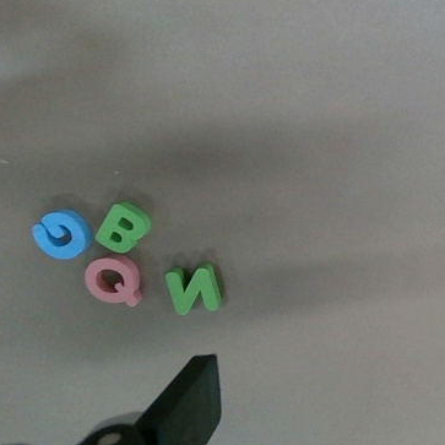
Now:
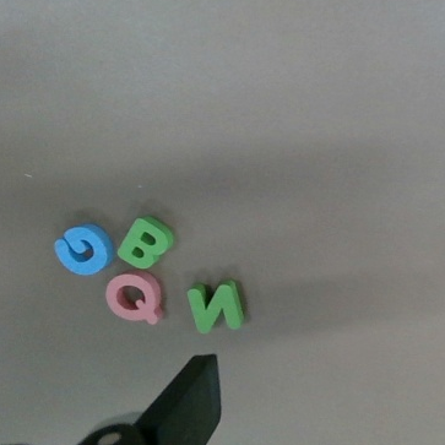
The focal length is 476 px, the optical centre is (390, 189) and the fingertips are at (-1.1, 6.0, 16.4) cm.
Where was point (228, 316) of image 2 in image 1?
[206, 298]
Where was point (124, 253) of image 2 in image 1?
[102, 237]
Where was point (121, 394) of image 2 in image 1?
[103, 373]
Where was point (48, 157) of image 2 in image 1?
[23, 143]
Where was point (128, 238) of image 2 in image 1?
[105, 223]
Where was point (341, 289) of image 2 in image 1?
[323, 271]
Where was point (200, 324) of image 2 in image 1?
[179, 306]
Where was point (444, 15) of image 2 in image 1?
[414, 6]
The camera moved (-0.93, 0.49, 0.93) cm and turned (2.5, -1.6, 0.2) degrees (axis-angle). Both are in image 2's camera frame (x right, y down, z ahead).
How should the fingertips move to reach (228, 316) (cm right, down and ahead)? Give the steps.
Same point in image 1: (206, 298)
Lens distortion: small
Without the rotation = (206, 298) rotated by (-2.5, 1.6, -0.2) degrees = (220, 319)
Shift in x = 220 - 228 = -8 px, too small to triangulate
Depth: about 30.4 cm
Right of the camera = (x - centre x) * depth / focal length = (228 - 390) * 30.4 / 476 = -10.3 cm
Down from the camera = (y - centre y) * depth / focal length = (316 - 189) * 30.4 / 476 = 8.1 cm
Offset = (right, down, depth) - fingertips = (-10.3, 8.1, 30.4) - (-1.1, 6.0, 16.4) = (-9.2, 2.1, 14.0) cm
Between the fingers? no
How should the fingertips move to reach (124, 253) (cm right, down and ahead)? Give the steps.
Same point in image 1: (102, 237)
Lens distortion: small
Without the rotation = (102, 237) rotated by (-2.5, 1.6, -0.2) degrees = (119, 258)
Shift in x = 119 - 124 = -5 px, too small to triangulate
Depth: about 29.5 cm
Right of the camera = (x - centre x) * depth / focal length = (124 - 390) * 29.5 / 476 = -16.5 cm
Down from the camera = (y - centre y) * depth / focal length = (253 - 189) * 29.5 / 476 = 4.0 cm
Offset = (right, down, depth) - fingertips = (-16.5, 4.0, 29.5) - (-1.1, 6.0, 16.4) = (-15.4, -2.0, 13.1) cm
Between the fingers? no
